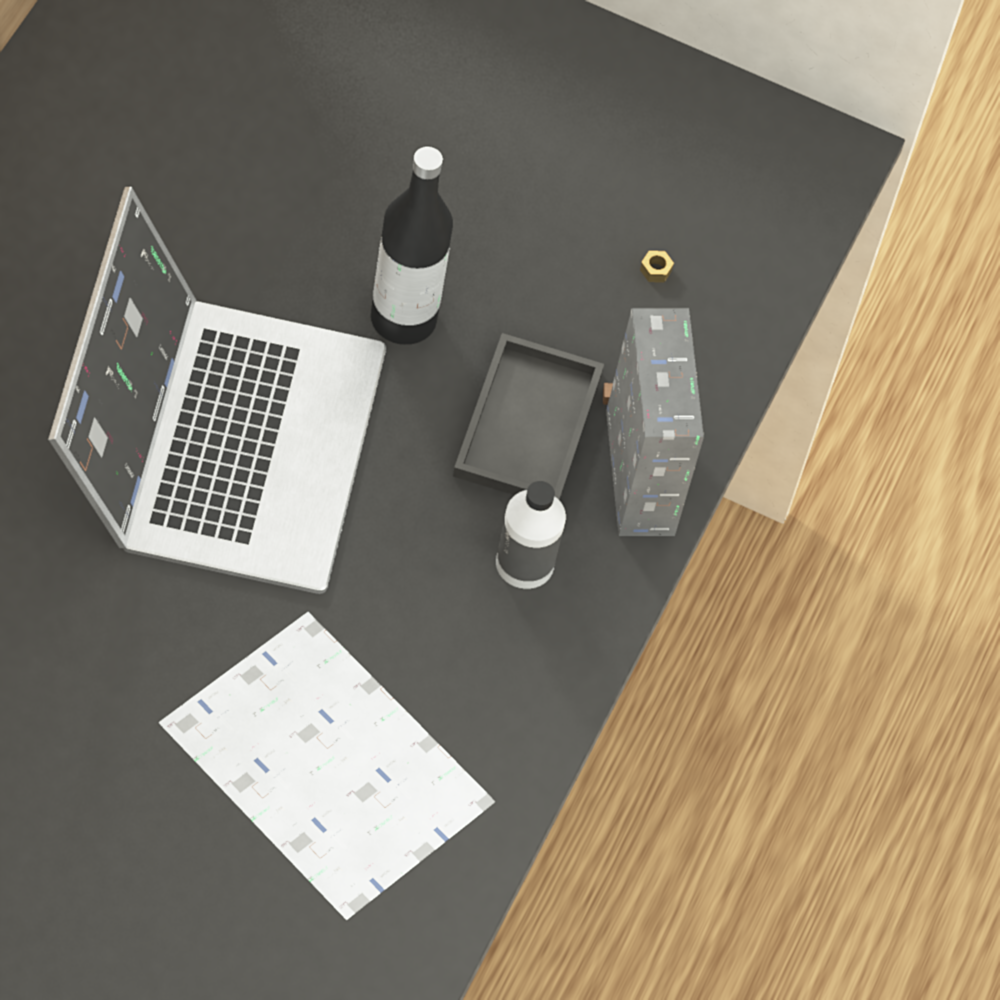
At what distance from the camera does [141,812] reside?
377.5 centimetres

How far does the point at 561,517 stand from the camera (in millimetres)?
3889

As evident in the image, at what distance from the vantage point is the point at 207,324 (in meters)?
4.085

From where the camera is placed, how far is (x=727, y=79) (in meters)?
4.365

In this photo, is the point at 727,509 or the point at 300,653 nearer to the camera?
the point at 300,653

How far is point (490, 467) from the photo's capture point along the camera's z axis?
13.249 ft

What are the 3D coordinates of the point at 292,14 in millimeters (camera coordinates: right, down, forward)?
(-248, -579, 4344)

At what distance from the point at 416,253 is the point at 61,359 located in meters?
0.423

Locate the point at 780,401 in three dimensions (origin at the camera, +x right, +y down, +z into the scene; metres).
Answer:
(0.376, -0.132, 4.874)

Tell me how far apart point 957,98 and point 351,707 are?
2.046 m

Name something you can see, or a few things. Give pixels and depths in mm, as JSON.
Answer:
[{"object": "nut", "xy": [659, 260], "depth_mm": 4205}, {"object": "laptop", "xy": [211, 421], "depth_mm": 4019}]

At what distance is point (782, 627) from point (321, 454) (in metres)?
1.179

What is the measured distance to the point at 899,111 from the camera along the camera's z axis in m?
4.313

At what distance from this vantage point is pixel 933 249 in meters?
5.377

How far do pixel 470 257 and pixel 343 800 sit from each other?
0.716 meters

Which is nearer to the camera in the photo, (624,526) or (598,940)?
(624,526)

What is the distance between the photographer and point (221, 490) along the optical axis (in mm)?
3973

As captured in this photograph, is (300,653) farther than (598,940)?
No
